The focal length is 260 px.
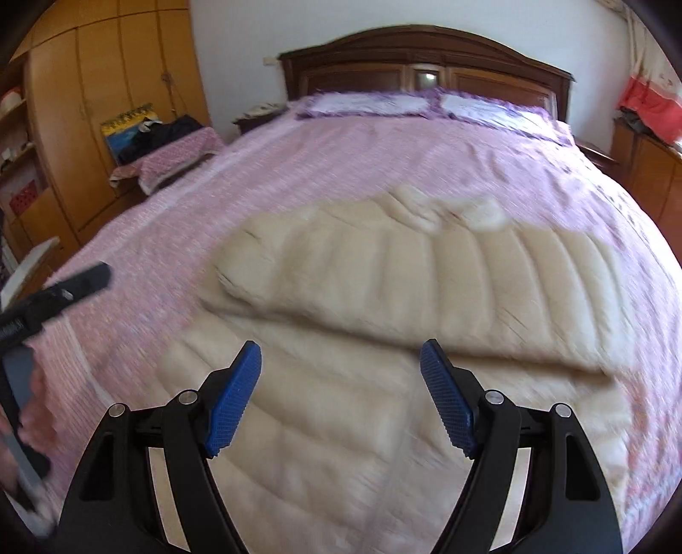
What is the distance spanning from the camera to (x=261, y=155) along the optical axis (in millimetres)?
759

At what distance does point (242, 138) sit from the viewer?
3.352 feet

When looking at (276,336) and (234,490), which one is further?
(276,336)

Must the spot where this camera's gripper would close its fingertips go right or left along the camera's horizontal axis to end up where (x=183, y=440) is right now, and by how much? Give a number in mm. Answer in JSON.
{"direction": "left", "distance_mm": 43}

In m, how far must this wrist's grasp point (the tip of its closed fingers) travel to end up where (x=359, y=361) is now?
0.066

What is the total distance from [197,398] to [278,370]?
0.420 ft

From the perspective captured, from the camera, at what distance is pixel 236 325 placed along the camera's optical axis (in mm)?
230

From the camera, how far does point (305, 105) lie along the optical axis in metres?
1.308

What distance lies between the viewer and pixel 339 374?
0.598 ft

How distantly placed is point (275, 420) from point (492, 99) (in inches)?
71.37

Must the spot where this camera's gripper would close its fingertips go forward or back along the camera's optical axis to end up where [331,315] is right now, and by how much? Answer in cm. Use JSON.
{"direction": "forward", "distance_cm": 7.0}

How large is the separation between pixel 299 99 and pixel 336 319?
192.7 cm

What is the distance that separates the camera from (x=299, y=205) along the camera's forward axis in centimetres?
43.5

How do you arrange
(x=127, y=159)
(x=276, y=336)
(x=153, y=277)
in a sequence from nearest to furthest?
(x=276, y=336) < (x=153, y=277) < (x=127, y=159)

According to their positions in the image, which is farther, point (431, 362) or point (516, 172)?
point (516, 172)

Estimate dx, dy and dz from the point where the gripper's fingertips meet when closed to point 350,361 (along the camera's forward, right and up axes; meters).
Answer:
(0.060, 0.008, -0.025)

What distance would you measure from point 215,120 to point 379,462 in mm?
2730

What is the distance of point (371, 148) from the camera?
2.167 ft

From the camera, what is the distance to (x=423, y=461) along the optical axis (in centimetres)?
12.5

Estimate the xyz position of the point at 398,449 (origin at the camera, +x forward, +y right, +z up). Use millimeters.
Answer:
(134, 37, -105)

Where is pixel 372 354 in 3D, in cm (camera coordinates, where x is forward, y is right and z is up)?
(19.2, 2.6, -5.7)

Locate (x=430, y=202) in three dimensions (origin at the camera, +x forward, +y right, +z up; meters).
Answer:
(0.364, 0.138, 0.113)

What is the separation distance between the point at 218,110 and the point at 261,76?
0.586m

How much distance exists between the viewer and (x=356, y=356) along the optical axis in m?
0.193

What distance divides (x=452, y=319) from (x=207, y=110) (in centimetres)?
271.6

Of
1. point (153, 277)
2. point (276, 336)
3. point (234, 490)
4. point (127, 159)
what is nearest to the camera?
point (234, 490)

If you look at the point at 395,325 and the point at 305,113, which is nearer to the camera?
the point at 395,325
